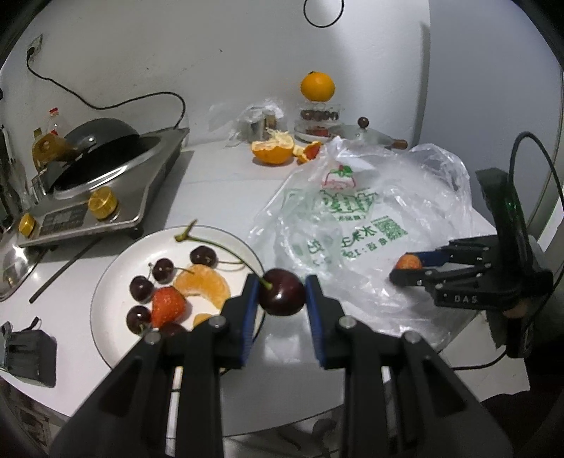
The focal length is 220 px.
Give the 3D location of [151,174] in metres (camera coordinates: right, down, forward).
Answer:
(-0.182, -0.074, 0.259)

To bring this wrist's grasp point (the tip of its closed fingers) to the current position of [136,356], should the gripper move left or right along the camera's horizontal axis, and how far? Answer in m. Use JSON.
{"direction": "left", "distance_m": 0.050}

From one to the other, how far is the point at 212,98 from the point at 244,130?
0.513 feet

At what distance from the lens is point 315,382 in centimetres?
14.0

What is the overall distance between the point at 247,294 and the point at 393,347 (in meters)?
0.07

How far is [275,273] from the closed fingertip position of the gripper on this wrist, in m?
0.01

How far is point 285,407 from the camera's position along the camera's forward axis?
12.3cm

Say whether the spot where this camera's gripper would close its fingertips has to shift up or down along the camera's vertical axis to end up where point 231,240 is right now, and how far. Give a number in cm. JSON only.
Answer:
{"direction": "up", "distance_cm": 2.1}

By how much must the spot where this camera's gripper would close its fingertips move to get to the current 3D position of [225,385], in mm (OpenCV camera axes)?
(-44, 92, 5)

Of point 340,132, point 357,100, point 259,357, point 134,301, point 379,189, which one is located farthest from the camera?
point 357,100

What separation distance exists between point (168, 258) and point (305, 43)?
28.14 inches

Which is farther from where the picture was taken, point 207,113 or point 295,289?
point 207,113

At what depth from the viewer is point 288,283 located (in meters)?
0.11

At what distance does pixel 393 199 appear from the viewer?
325 mm

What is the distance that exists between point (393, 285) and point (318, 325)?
0.18 meters

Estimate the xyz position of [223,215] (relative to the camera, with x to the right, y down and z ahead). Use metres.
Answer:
(-0.086, -0.019, 0.316)

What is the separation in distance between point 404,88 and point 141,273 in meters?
1.06

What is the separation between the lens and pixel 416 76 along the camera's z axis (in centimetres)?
64.2

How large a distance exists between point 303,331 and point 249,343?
4.48 inches

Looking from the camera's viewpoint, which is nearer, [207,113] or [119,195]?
[119,195]

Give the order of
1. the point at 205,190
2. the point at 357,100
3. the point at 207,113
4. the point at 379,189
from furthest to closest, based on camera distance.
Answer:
the point at 357,100 > the point at 207,113 > the point at 205,190 > the point at 379,189

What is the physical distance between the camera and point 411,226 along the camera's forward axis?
295mm

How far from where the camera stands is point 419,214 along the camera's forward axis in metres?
0.30

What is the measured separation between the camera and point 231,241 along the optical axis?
0.23m

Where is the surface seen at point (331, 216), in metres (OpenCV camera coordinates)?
(0.074, -0.017, 0.313)

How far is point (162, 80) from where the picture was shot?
45.7 centimetres

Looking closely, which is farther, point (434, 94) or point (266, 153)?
point (434, 94)
